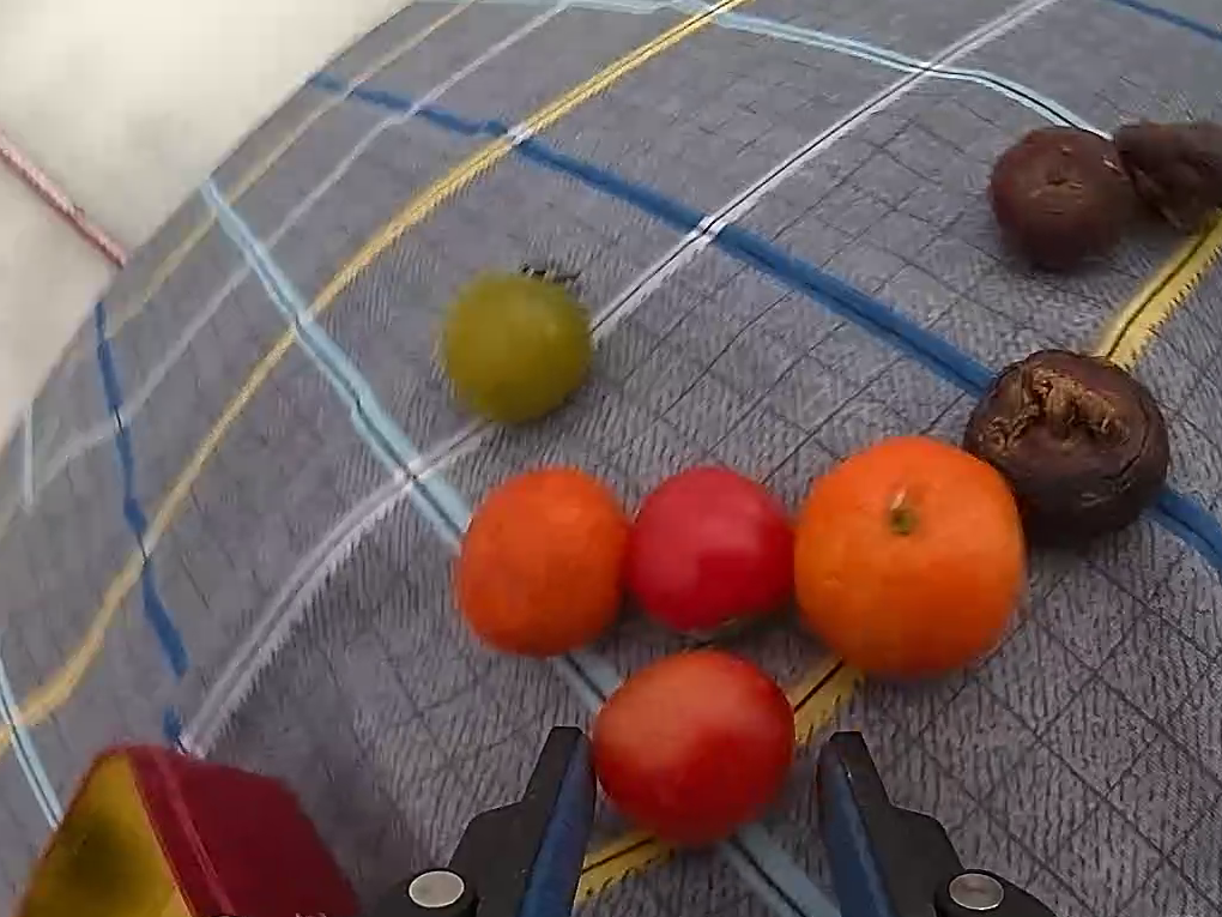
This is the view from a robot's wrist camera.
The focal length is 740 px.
Is the red tomato near column 695, row 738 over 2 centimeters wide? Answer yes or no.
Answer:
Yes.
Quick one: in the image, is the green fruit near column 515, row 343 down or up from the red tomato near column 695, row 738?
Answer:
up
